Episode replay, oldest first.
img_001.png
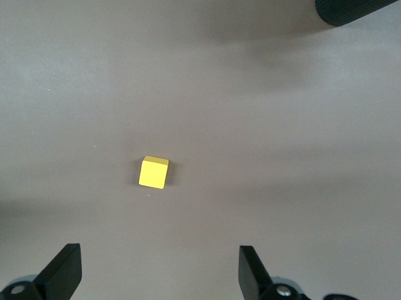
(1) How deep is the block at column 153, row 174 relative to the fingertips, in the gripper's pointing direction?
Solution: roughly 36.0 centimeters
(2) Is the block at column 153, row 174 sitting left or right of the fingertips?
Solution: left
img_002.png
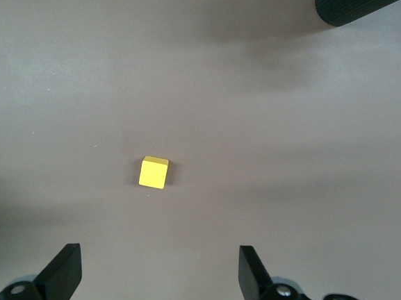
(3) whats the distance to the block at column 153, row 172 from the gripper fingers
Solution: roughly 36.3 centimeters
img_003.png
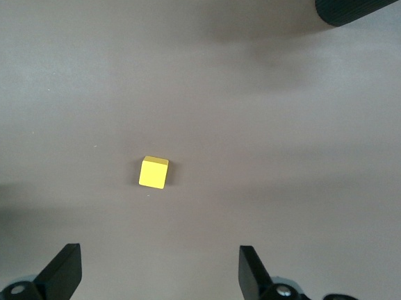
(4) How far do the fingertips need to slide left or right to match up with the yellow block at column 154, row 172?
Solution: left: 3.6 centimeters
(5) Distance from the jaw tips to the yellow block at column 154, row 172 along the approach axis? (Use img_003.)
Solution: roughly 36.1 centimeters
